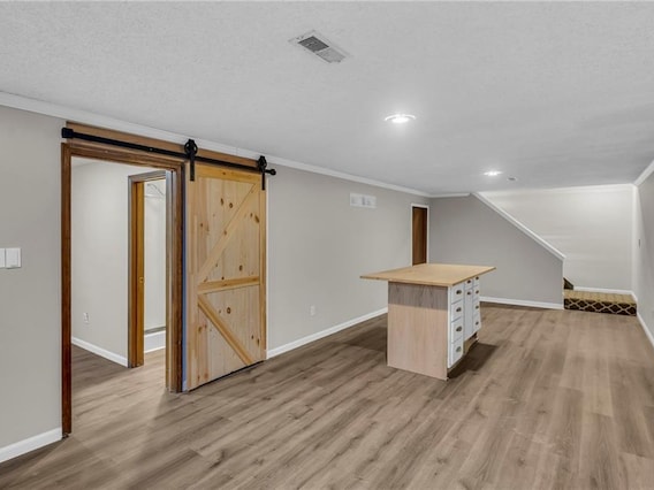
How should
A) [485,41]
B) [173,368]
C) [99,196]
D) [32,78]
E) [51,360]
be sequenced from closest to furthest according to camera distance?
[485,41]
[32,78]
[51,360]
[173,368]
[99,196]

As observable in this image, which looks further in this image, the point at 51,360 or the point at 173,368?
the point at 173,368

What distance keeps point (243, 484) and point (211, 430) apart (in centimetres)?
67

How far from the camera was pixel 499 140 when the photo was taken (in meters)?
3.50

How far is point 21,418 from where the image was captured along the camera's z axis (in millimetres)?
2351

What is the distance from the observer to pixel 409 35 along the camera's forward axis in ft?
5.27

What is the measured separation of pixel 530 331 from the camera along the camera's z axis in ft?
18.0

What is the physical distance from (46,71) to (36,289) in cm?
136

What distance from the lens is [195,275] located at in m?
3.37

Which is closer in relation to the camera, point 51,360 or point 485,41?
point 485,41

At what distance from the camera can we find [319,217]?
493 cm

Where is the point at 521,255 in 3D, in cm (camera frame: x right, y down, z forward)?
(367, 21, 737)

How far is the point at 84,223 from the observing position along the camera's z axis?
436 centimetres

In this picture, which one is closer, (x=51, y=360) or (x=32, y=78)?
(x=32, y=78)

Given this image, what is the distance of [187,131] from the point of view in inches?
123

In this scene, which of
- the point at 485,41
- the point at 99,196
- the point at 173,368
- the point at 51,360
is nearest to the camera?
the point at 485,41

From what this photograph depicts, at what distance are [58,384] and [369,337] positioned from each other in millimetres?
3537

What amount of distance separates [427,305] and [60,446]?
3175 millimetres

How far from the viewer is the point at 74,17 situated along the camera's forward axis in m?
1.44

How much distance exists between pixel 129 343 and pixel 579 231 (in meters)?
8.59

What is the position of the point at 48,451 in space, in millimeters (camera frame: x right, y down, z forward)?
(-1800, 1337, 2400)

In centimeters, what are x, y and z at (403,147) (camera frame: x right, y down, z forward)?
(75, -96, 380)

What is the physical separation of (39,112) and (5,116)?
0.62 feet
